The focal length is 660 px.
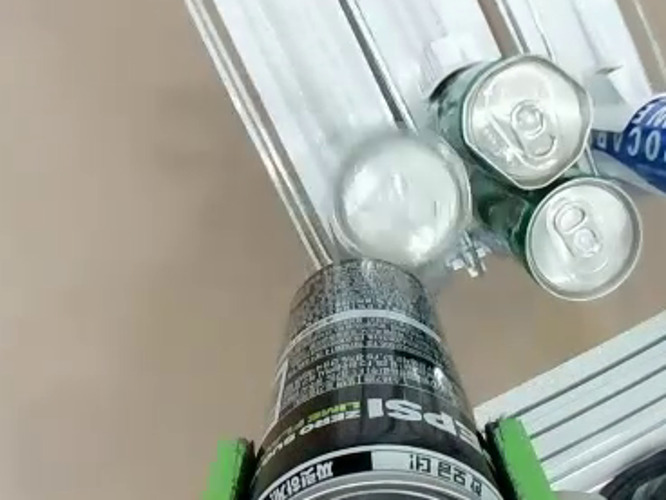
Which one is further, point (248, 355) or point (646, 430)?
point (646, 430)

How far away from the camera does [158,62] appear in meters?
0.37

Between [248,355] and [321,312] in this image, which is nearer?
[321,312]

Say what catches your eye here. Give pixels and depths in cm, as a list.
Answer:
- Pepsi can (364, 368): 14.6 cm

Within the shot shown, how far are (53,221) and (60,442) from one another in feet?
0.53

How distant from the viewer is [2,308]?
40.9cm

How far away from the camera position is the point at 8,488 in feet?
1.46

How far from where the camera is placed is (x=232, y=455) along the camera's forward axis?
0.14m

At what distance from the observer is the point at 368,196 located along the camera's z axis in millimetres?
256

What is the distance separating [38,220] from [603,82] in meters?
0.36

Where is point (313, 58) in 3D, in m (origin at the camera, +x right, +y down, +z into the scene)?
(-0.012, -0.108, 0.364)

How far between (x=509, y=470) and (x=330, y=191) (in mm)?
271

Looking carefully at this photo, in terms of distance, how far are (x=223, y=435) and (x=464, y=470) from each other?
344mm

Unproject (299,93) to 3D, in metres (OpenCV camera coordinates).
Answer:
(-0.020, -0.089, 0.369)

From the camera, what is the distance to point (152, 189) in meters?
0.39

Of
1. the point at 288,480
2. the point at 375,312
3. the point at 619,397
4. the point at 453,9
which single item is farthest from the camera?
the point at 619,397

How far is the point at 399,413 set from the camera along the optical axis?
125 millimetres

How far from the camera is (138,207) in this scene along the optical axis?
392 mm
